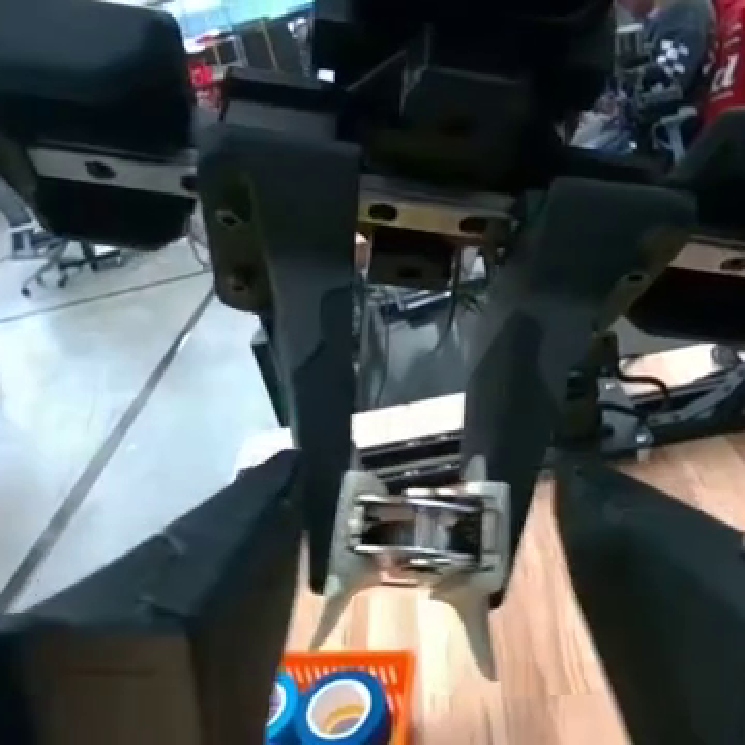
Question: Relative to the TCP, is the blue tape roll @ (342, 706) off to the right?
[a] Yes
[b] No
Answer: [b] No

Question: What's the straight-line gap from fingertip to the orange basket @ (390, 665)?
[a] 207 mm
[b] 397 mm
Answer: [b] 397 mm

Question: what depth is the blue tape roll @ (342, 706) at
[a] 442 mm
[b] 889 mm
Answer: [a] 442 mm

